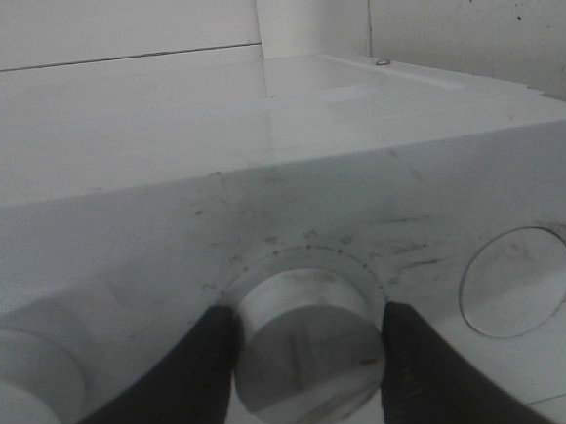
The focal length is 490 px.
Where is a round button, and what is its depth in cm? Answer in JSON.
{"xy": [517, 283], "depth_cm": 13.9}
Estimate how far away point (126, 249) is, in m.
0.113
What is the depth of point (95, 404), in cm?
12.5
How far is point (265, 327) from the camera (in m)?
0.108
